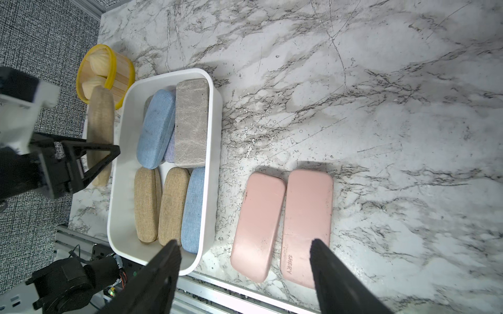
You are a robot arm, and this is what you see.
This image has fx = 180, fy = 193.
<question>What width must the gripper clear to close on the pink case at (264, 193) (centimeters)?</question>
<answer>7.0cm.</answer>
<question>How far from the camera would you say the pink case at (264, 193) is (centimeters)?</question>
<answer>30.8cm.</answer>
